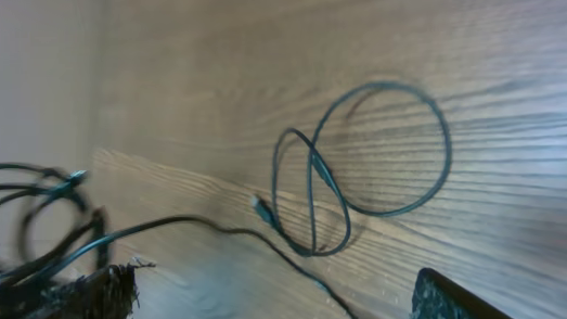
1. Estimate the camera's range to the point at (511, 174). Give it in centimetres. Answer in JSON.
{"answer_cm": 25.4}
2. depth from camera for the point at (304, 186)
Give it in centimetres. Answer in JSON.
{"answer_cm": 38.1}
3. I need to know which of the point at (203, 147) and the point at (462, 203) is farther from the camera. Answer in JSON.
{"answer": "point at (203, 147)"}
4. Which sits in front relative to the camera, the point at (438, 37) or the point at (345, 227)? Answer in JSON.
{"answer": "point at (438, 37)"}
